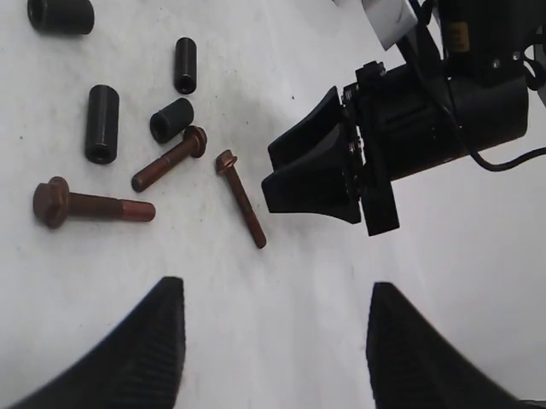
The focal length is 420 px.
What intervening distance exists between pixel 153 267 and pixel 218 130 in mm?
125

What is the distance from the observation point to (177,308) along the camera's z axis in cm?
10.7

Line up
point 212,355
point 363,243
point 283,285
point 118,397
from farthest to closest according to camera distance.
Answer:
point 363,243
point 283,285
point 212,355
point 118,397

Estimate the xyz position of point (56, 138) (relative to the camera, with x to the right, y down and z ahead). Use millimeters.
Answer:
(-96, -21, 187)

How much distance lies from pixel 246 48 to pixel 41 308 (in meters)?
0.292

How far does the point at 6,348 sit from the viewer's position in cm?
13.9

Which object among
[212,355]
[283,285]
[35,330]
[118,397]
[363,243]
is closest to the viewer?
[118,397]

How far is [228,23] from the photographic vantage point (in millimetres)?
374

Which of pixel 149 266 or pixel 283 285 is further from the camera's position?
pixel 283 285

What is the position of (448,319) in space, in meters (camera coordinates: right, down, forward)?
(0.236, 0.179, 0.574)

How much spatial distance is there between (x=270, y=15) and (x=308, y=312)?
311mm

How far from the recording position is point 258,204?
0.981 feet

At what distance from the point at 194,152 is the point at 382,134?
0.111m

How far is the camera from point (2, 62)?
18.4 cm

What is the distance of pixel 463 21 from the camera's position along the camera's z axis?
0.753 ft

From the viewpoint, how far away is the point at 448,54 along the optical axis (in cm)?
24.3

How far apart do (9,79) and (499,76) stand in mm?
241

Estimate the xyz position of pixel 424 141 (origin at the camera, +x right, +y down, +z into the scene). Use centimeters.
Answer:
(8.7, -2.6, 24.4)

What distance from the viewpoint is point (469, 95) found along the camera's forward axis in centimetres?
23.7

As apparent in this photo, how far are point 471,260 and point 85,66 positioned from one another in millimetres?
550

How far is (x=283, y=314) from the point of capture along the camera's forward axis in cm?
27.9

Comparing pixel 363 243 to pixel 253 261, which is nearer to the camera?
pixel 253 261

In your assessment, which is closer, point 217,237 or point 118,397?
point 118,397
